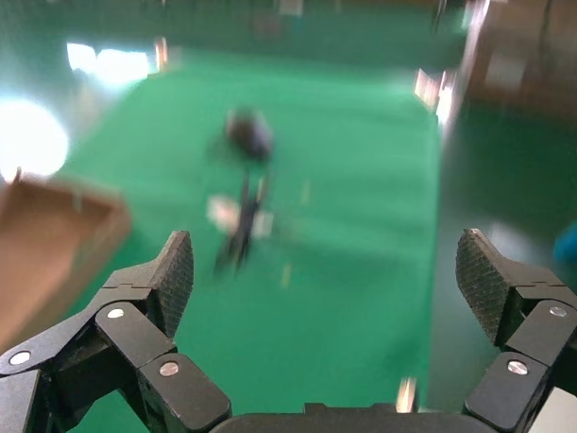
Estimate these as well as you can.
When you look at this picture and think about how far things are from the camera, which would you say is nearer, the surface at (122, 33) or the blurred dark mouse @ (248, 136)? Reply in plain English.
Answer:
Looks like the blurred dark mouse @ (248, 136).
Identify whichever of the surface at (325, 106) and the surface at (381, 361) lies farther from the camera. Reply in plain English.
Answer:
The surface at (325, 106) is farther.
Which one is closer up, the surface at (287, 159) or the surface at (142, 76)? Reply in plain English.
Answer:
It looks like the surface at (287, 159) is nearer.
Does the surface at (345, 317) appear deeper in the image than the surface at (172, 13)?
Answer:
No.
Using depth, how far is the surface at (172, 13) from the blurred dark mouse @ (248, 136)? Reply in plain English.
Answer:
That's roughly 2.290 m.
